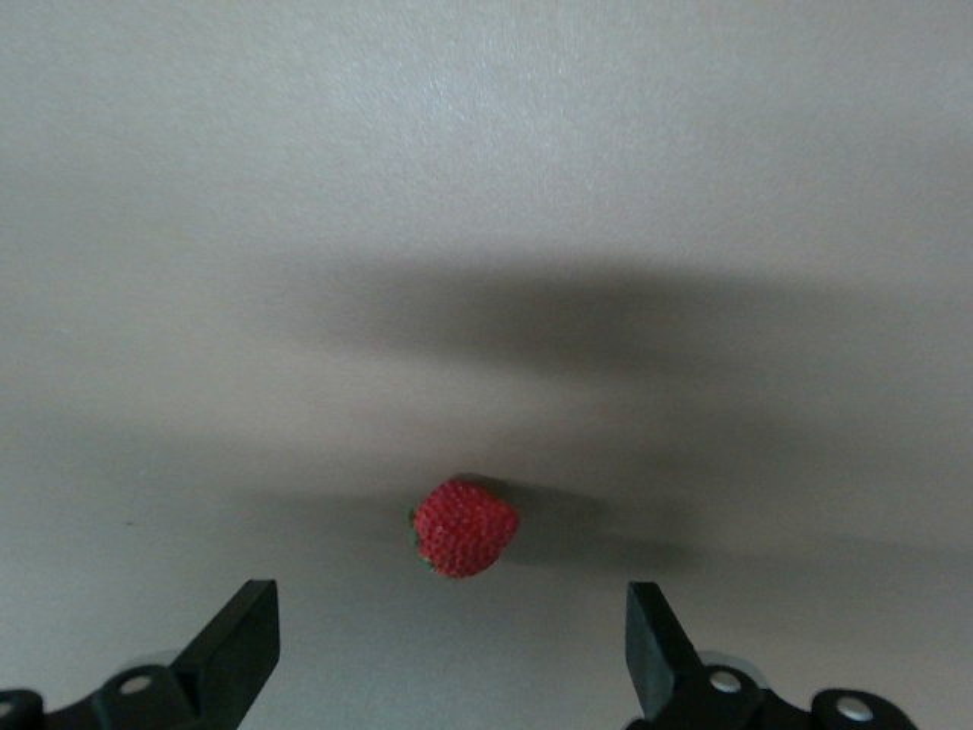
Moving straight along its axis, the tool tip reaches the level of the strawberry after 0.9 inches.
For the fingers to point right at the strawberry, the wrist-cam view says move up.
